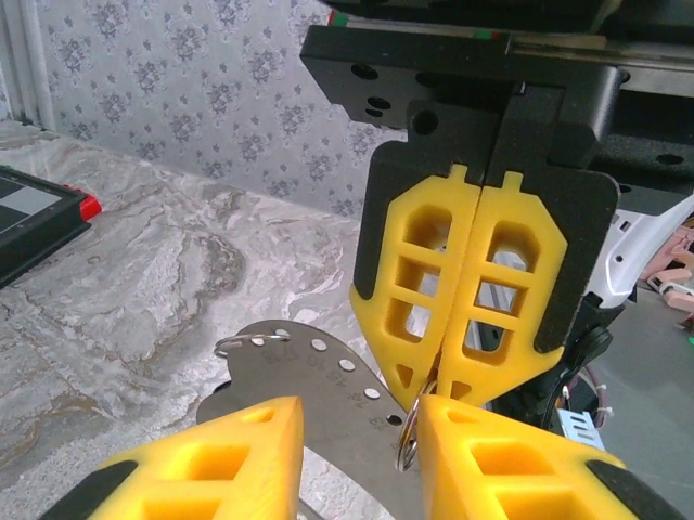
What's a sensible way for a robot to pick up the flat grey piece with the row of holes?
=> Grip it gently by its thin edge.
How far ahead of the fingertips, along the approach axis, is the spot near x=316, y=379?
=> 18 mm
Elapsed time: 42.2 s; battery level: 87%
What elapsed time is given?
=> The elapsed time is 42.2 s.
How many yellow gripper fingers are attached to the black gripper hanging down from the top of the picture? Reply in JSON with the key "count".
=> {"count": 2}
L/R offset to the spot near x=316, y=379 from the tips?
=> left 11 mm
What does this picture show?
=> Yellow-fingered robot grippers meet around a metal ring on a flat grey metal plate with a row of holes, above a marbled surface with patterned wallpaper behind.
